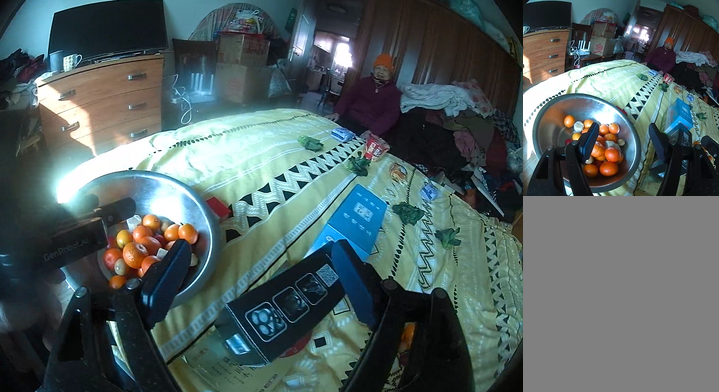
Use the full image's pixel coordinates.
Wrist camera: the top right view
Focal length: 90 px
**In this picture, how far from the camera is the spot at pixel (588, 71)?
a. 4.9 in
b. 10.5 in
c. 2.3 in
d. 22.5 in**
d. 22.5 in

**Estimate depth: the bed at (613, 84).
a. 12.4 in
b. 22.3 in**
b. 22.3 in

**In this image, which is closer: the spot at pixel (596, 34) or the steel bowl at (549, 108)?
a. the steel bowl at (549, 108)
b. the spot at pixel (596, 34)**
a. the steel bowl at (549, 108)

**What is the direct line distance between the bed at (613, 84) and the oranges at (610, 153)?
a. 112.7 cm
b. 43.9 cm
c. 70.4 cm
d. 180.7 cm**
b. 43.9 cm

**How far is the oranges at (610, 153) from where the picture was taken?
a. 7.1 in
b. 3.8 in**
a. 7.1 in

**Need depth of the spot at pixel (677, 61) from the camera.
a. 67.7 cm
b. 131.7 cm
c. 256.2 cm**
b. 131.7 cm

